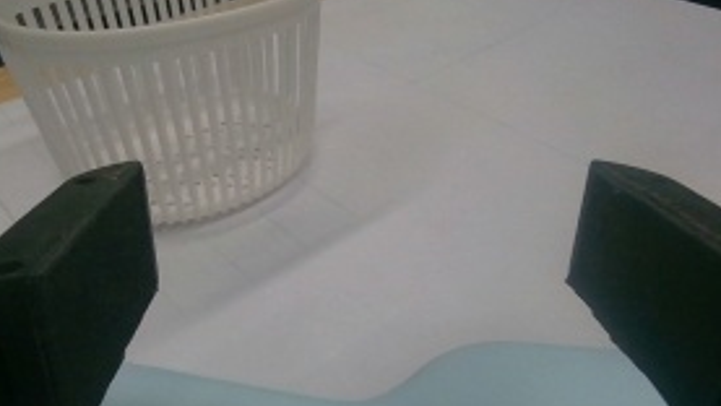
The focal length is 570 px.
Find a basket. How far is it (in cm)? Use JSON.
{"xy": [157, 40], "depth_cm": 19.6}
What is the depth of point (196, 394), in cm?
16.2
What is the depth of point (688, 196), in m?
0.090
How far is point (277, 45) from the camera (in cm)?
22.6
